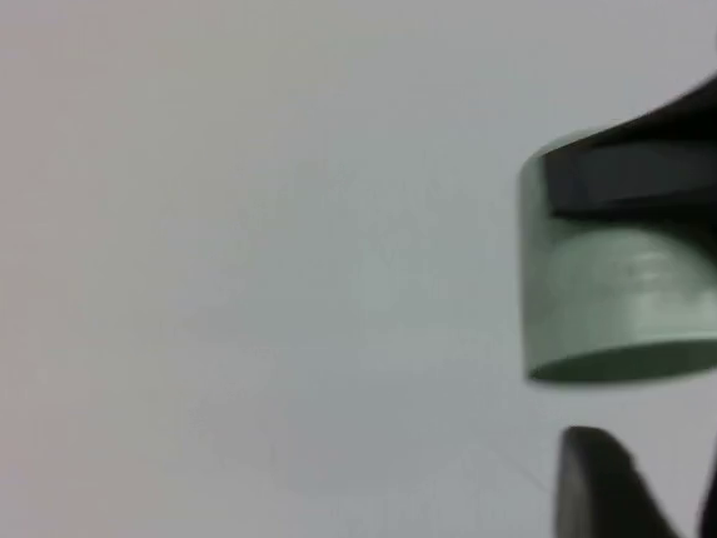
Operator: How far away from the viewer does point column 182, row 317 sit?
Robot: 55 centimetres
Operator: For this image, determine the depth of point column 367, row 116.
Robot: 59 centimetres
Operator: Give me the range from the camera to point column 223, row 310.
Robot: 56 centimetres
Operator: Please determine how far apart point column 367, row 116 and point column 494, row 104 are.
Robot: 11 centimetres
